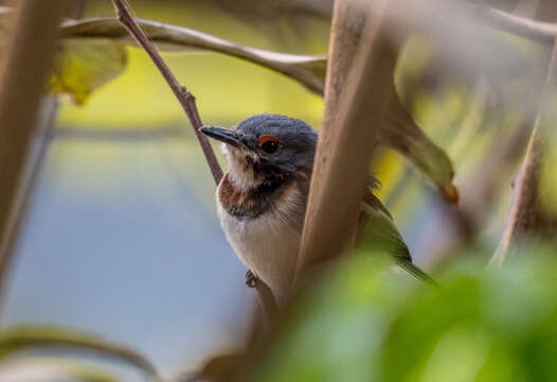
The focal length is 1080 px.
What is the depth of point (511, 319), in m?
0.176
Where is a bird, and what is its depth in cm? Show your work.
Location: (284, 198)
Opposite edges: (201, 128), (430, 279)
Apparent span = sqrt((430 - 201)^2 + (279 - 128)^2) = 274 px
Actual span: about 8.8 cm
Depth = focal length * actual span / apparent span = 1080 * 8.8 / 274 = 34.7 cm
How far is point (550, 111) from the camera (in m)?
0.252
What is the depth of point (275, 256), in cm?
33.2
